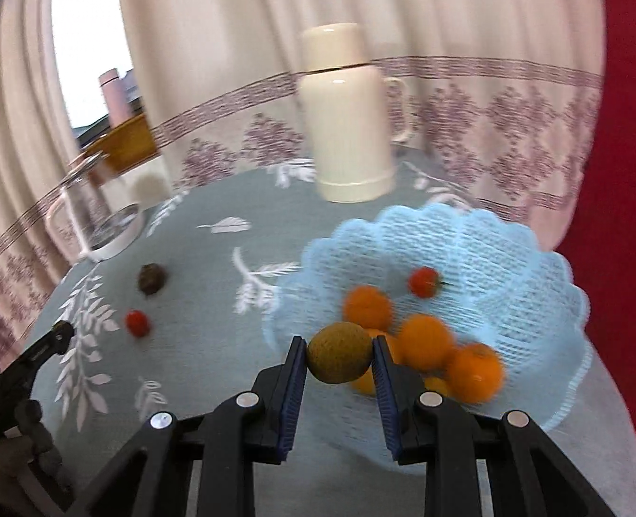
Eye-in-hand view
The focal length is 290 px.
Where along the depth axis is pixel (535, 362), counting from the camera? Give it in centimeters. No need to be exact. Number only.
14
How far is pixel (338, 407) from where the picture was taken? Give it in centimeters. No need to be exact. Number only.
18
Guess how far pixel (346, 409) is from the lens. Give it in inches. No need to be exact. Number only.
7
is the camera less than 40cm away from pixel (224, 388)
yes
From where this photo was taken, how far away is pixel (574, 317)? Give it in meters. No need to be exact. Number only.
0.13
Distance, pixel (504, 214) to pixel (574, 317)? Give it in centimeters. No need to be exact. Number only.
69
